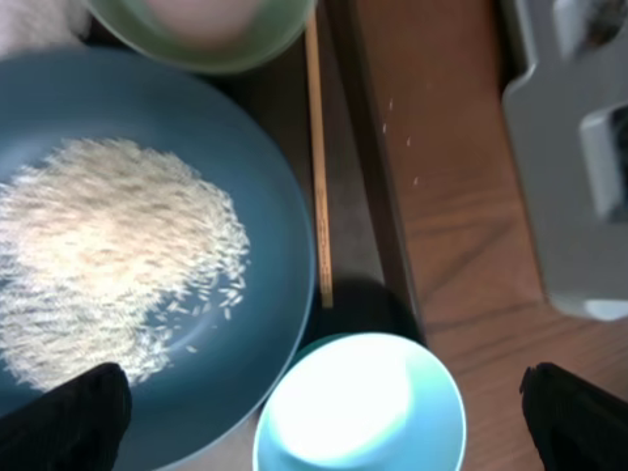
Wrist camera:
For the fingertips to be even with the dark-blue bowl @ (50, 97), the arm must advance 148mm.
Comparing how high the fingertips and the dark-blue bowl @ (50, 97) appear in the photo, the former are lower.
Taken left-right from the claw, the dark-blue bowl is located 137mm left.
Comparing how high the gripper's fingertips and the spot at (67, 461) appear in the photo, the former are higher.
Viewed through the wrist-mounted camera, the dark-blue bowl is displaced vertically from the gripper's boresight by 42mm up.
